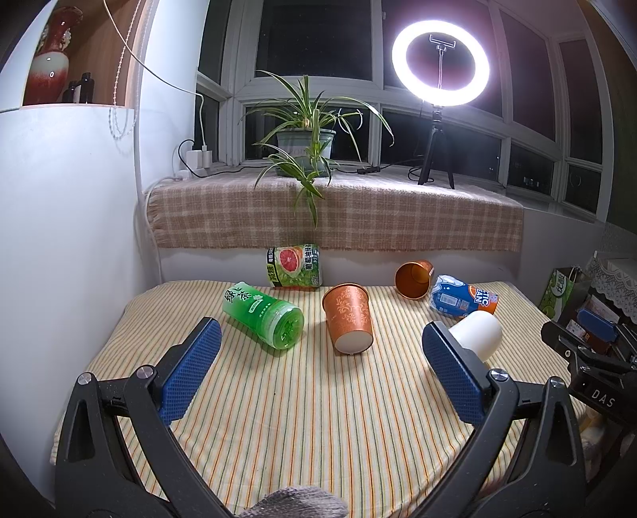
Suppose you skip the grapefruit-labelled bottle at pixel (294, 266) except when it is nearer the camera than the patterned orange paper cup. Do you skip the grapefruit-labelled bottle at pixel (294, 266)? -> Yes
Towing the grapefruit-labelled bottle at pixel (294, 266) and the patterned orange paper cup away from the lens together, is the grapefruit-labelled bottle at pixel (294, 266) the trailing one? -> No
